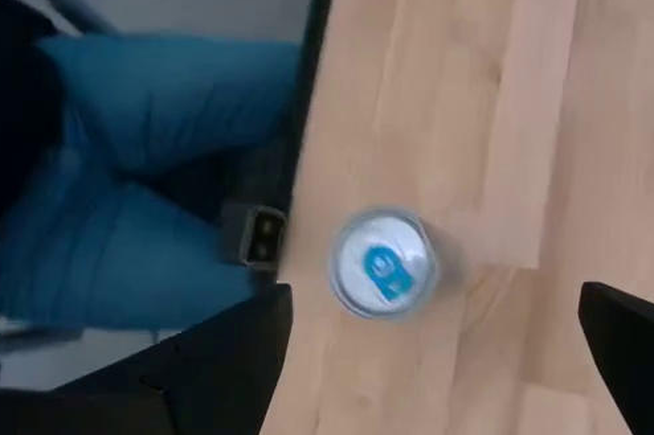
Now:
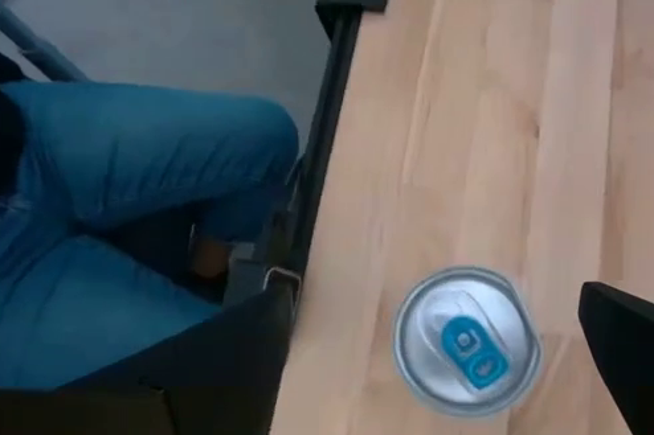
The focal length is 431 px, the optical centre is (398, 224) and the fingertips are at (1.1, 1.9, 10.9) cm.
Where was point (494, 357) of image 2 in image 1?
[403, 276]
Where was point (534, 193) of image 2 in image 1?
[492, 137]
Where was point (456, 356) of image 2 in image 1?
[373, 275]
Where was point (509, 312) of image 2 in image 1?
[415, 243]
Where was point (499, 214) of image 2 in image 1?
[460, 157]
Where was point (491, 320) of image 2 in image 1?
[402, 249]
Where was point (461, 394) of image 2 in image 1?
[377, 303]
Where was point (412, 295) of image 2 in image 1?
[344, 229]
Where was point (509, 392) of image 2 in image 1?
[412, 302]
